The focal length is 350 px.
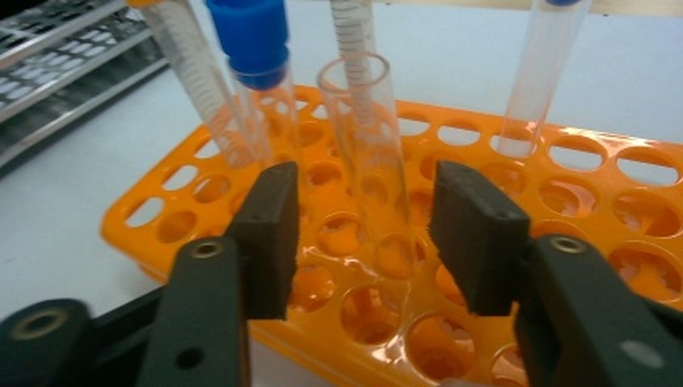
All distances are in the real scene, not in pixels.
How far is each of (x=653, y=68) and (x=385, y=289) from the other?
0.837 ft

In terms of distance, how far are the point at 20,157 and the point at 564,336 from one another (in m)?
0.396

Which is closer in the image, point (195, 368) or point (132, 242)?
point (195, 368)

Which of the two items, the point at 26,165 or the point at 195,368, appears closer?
the point at 195,368

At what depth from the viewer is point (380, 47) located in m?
0.318

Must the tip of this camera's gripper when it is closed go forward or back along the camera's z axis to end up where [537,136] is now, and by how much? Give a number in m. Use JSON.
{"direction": "forward", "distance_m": 0.022}

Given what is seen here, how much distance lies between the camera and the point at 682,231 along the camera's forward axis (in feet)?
0.351

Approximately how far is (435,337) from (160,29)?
0.135 metres

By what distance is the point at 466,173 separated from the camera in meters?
0.090

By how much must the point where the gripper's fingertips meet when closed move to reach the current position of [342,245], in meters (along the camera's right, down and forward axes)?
(-0.008, 0.012, 0.014)

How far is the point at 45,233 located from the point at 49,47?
184mm

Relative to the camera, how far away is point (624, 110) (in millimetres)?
211

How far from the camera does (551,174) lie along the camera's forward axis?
129mm

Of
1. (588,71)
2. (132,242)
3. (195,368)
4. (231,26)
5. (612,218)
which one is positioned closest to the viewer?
(195,368)

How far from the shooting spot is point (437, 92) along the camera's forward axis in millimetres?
257

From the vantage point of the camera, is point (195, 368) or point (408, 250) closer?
point (195, 368)

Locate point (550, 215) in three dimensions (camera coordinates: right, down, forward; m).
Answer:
(0.071, 0.007, 0.118)

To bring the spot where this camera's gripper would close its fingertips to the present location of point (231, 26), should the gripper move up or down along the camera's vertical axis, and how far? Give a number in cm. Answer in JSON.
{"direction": "up", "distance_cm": 3.9}

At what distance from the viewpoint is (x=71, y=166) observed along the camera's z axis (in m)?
0.275

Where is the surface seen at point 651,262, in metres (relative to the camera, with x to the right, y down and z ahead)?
(0.094, 0.021, 0.105)

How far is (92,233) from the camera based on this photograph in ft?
0.729

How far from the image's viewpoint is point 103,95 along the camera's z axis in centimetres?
31.9

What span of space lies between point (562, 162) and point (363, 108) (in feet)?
0.376

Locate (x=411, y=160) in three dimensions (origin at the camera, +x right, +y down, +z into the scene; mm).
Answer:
(30, -14, 147)

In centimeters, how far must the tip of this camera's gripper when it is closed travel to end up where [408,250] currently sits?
1.9

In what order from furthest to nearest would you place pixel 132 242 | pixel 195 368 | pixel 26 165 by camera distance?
1. pixel 26 165
2. pixel 132 242
3. pixel 195 368

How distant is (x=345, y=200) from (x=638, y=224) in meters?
0.102
